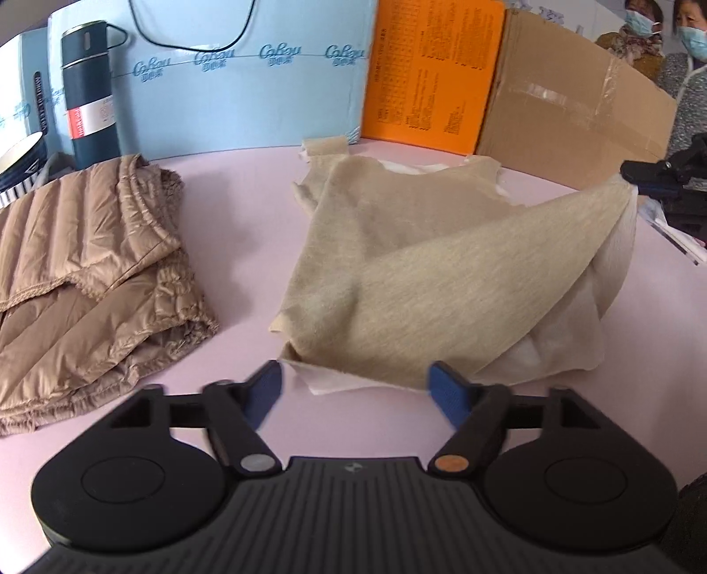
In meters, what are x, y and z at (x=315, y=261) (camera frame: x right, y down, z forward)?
(-0.029, -0.021, 0.245)

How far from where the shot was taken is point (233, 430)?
2.82 inches

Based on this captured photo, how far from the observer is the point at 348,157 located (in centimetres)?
38.6

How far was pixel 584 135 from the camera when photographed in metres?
0.44

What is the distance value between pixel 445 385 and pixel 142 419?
0.340 ft

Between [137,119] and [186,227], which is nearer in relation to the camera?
[186,227]

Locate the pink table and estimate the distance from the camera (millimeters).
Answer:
(248, 221), 289 millimeters

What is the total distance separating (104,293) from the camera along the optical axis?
0.17 meters

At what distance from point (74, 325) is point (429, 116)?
533 millimetres

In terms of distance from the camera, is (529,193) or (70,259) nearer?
(70,259)

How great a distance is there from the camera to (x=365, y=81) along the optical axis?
40.7cm

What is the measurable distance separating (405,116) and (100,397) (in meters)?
0.53

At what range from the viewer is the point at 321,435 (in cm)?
15.4

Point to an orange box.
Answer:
(433, 75)

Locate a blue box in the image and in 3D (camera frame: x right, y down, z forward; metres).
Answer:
(248, 80), at (-0.141, -0.278, 0.360)

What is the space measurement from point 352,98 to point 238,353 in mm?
397

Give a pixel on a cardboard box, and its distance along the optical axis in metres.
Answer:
(575,106), 0.405 metres

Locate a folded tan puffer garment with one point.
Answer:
(84, 274)

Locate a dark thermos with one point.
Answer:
[89,93]

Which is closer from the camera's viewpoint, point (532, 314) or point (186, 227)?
point (532, 314)

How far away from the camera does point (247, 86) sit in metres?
0.37

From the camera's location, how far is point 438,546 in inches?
1.54

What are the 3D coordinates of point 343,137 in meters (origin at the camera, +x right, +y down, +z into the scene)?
(-0.016, -0.212, 0.429)
